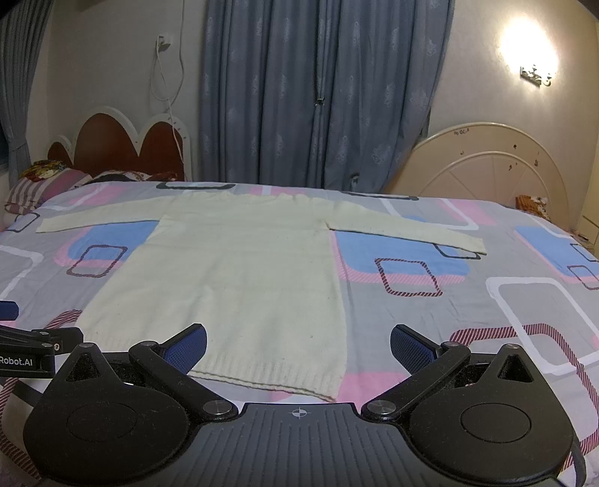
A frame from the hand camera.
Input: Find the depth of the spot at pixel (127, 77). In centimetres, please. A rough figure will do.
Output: Roughly 125 cm.
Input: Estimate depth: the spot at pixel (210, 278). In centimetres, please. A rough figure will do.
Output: Roughly 39 cm.
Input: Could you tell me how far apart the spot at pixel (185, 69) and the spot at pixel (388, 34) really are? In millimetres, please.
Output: Roughly 1190 mm.
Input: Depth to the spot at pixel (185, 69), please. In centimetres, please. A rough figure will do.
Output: Roughly 128 cm.
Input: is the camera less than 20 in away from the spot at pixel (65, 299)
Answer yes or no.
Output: Yes.
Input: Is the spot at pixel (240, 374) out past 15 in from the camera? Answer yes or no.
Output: No.
